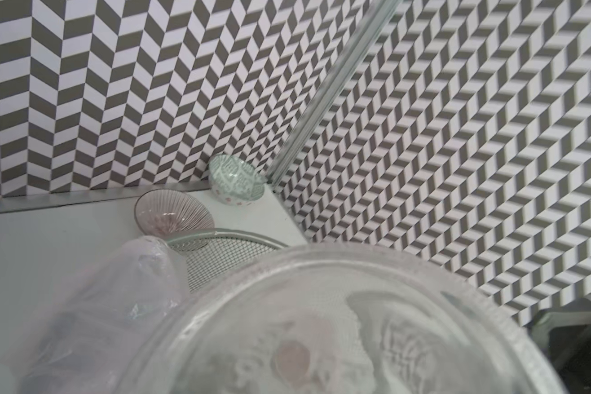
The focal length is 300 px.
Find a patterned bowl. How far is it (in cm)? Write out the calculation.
Pixel: (238, 182)
Edges: (233, 205), (239, 158)
Apparent span = √((239 − 233)² + (205 − 158)²) = 47 px
Actual span ≈ 9.8 cm
Distance from the camera = focal length × actual span ÷ apparent span = 300 × 9.8 ÷ 47 = 62.6 cm
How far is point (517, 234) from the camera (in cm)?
54.1
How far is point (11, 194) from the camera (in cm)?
38.3
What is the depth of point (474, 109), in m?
0.53
